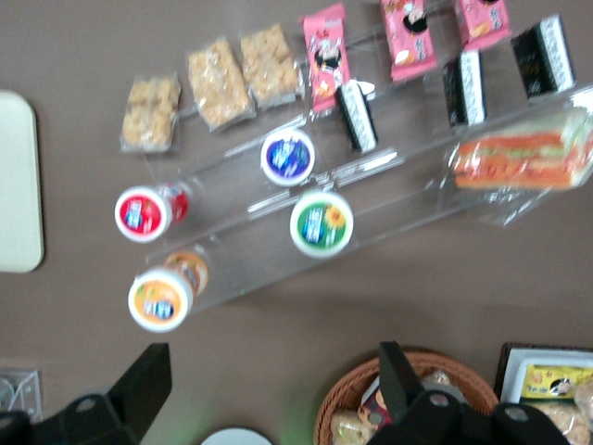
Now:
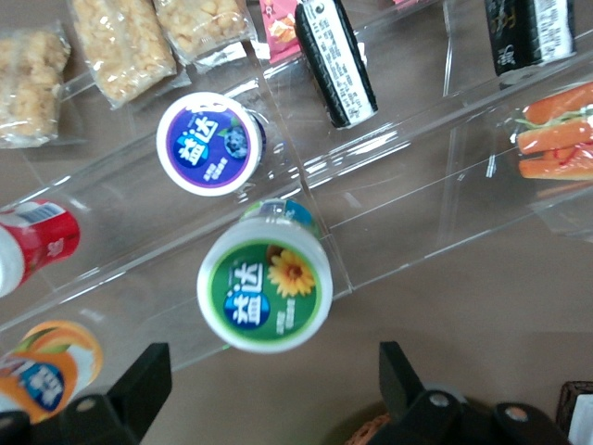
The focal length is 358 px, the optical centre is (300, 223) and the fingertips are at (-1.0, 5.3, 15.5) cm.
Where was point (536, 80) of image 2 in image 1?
[468, 132]
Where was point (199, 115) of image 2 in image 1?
[285, 141]
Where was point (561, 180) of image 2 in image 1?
[475, 187]
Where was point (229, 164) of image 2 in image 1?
[298, 168]
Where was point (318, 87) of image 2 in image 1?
[345, 128]
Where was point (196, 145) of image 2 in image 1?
[281, 157]
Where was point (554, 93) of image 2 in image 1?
[474, 140]
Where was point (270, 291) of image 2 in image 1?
[324, 225]
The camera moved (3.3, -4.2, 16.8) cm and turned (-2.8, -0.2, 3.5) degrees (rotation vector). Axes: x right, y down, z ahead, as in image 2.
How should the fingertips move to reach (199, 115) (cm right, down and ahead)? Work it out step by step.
Same point in image 1: (285, 141)
Lens distortion: small
Without the rotation = (285, 141) rotated by (2.8, 0.2, -3.5) degrees = (280, 123)
Disparity in x = 280 - 199 = 81 px
Pixels from centre = 280 - 300 = -20 px
Depth = (focal length * move right - pixels from centre * move ahead) / disparity = (358 * 3.3 - (-20) * 16.8) / 81 = (1181.4 - (-336)) / 81 = 1517.4 / 81 = 18.7 cm
Right of the camera = (x - centre x) * depth / focal length = (199 - 300) * 18.7 / 358 = -5.3 cm
Down from the camera = (y - centre y) * depth / focal length = (115 - 223) * 18.7 / 358 = -5.6 cm
Offset = (right, down, depth) - fingertips = (-5.3, -5.6, 18.7) - (-1.0, 5.3, 15.5) = (-4.3, -10.9, 3.2) cm
Between the fingers? no
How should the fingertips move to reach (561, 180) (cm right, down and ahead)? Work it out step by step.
Same point in image 1: (475, 187)
Lens distortion: small
Without the rotation = (475, 187) rotated by (2.8, 0.2, -3.5) degrees = (475, 158)
Disparity in x = 475 - 561 = -86 px
Pixels from centre = 475 - 300 = 175 px
Depth = (focal length * move right - pixels from centre * move ahead) / disparity = (358 * 3.3 - 175 * 16.8) / (-86) = (1181.4 - 2940) / (-86) = -1758.6 / (-86) = 20.4 cm
Right of the camera ~ 15.1 cm
Down from the camera ~ -2.5 cm
Offset = (right, down, depth) - fingertips = (15.1, -2.5, 20.4) - (-1.0, 5.3, 15.5) = (16.1, -7.8, 4.9) cm
Between the fingers? no
